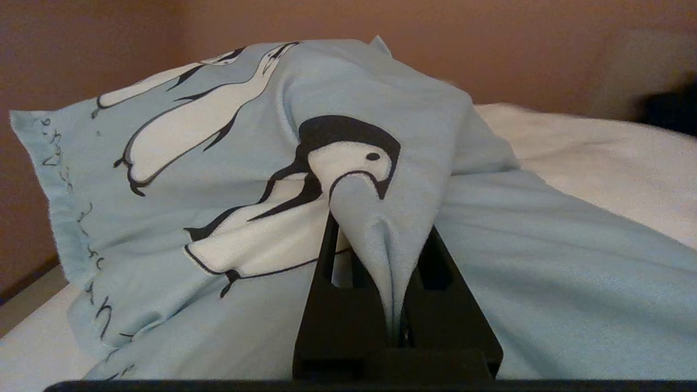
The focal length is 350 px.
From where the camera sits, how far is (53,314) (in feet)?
1.820
